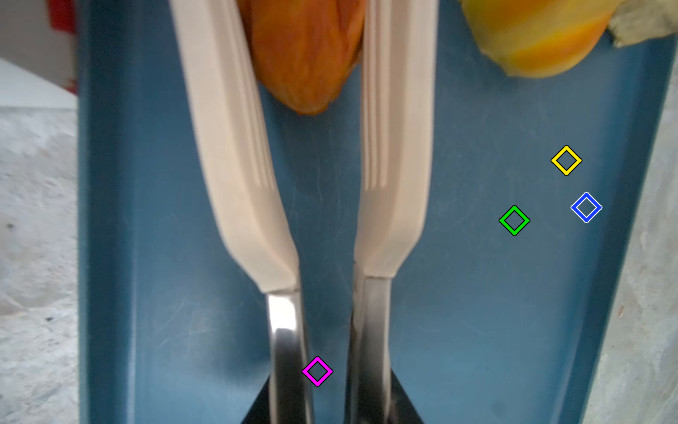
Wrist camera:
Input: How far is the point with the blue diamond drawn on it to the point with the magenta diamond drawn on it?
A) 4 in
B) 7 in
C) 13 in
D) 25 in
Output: B
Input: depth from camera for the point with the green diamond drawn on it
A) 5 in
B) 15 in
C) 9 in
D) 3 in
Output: A
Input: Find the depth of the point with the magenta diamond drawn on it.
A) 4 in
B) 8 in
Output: A
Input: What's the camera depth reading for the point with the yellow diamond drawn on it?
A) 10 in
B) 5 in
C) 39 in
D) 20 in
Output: B
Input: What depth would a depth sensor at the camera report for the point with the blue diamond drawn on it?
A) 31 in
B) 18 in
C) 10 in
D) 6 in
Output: D
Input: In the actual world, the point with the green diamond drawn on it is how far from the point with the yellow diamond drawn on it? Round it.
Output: 2 in
